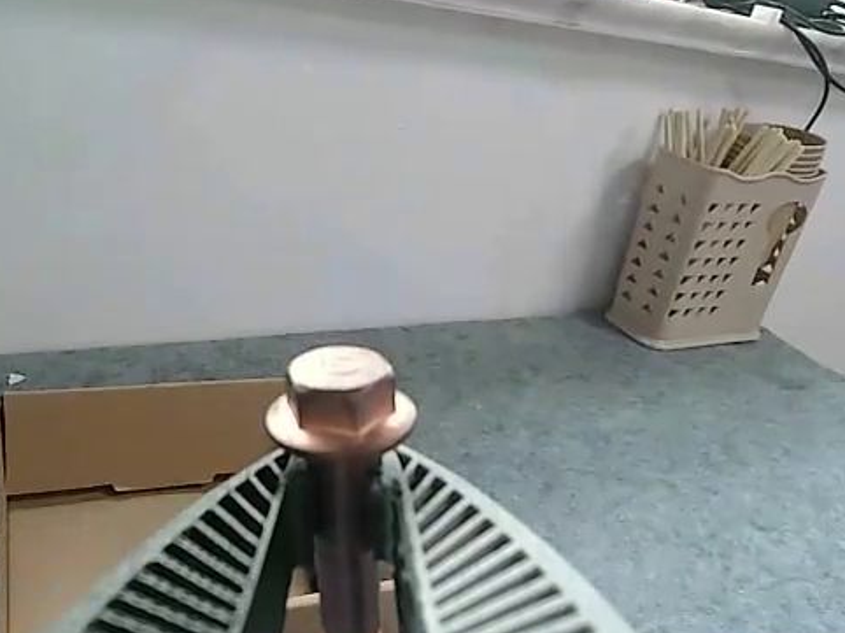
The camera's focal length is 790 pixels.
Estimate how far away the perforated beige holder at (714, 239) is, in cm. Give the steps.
True size ≈ 15.6 cm
Opposite edges: (686, 346), (735, 176)
Size in pixels = √((735 − 686)² + (346 − 176)²) = 177 px
Distance = focal length × true size ÷ size in pixels = 790 × 15.6 ÷ 177 = 69.6 cm
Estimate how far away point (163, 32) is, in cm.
44.7
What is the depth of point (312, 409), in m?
0.116
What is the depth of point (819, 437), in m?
0.595
